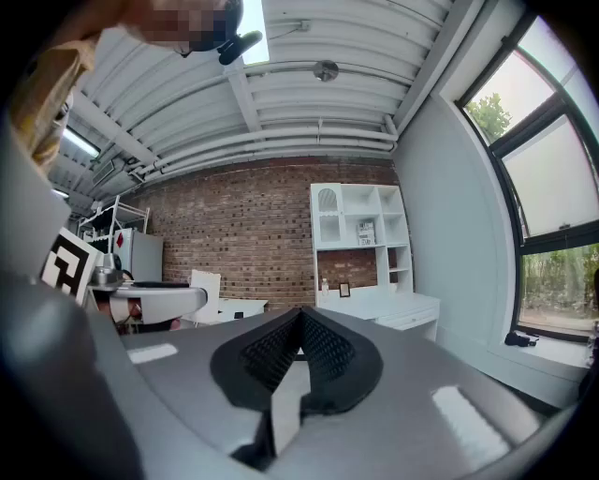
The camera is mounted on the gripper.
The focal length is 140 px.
Seen from the camera, the desk at (393, 310) lies at a depth of 86 cm.
The point at (332, 274) has a depth from the camera of 152 cm.
From the lens, the point at (387, 232) is about 149 cm away.
Looking at the point at (343, 266) and the point at (326, 231), the camera sits closer to the point at (326, 231).
The distance from the camera to the point at (355, 208) is 154 cm.
